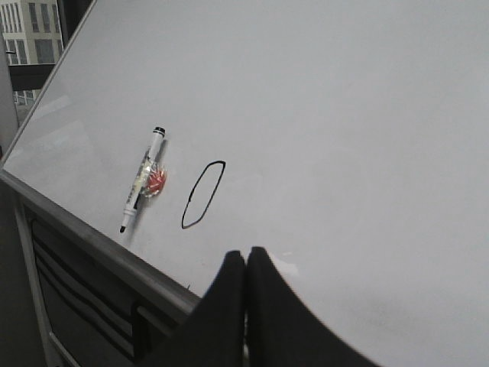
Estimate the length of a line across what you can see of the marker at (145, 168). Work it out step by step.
True size ≈ 13.6 cm
Edges: (121, 233), (161, 127)
Apparent size = √((161 − 121)² + (233 − 127)²) = 113 px
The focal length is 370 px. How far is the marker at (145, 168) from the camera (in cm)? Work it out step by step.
Depth = focal length × true size ÷ apparent size = 370 × 13.6 ÷ 113 = 44.5 cm
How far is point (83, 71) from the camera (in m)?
0.692
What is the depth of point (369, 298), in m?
0.278
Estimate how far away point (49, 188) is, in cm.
61.0
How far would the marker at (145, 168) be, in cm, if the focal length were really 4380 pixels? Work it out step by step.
Depth = focal length × true size ÷ apparent size = 4380 × 13.6 ÷ 113 = 527.2 cm
